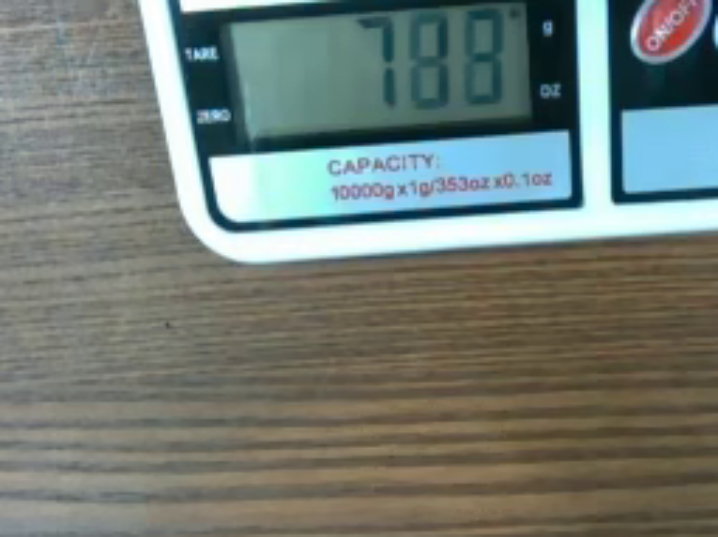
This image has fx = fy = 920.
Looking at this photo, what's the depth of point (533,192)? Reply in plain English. The camera sees point (533,192) at a depth of 16 cm.
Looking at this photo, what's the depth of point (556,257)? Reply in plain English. The camera sees point (556,257) at a depth of 18 cm.
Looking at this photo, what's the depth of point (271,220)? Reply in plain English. The camera sees point (271,220) at a depth of 17 cm.
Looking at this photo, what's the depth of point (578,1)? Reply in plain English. The camera sees point (578,1) at a depth of 15 cm.
